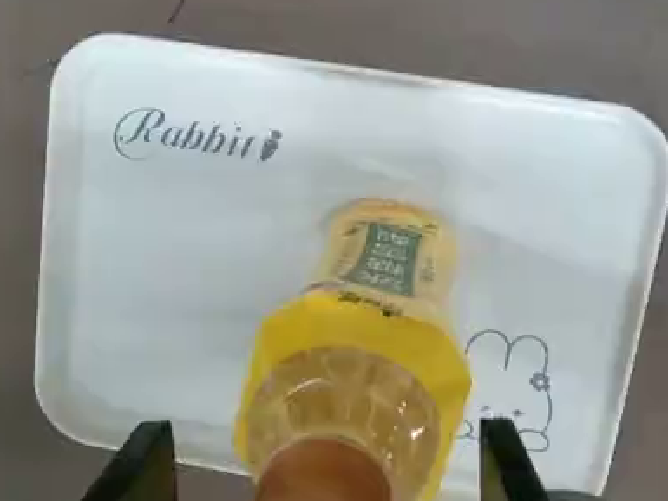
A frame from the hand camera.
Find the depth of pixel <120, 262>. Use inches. 14.3
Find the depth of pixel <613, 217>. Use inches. 12.6
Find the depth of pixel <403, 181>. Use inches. 13.0
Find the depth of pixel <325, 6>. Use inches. 12.5
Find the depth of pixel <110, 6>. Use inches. 13.1
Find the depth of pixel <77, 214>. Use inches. 14.2
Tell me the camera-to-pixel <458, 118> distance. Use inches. 12.6
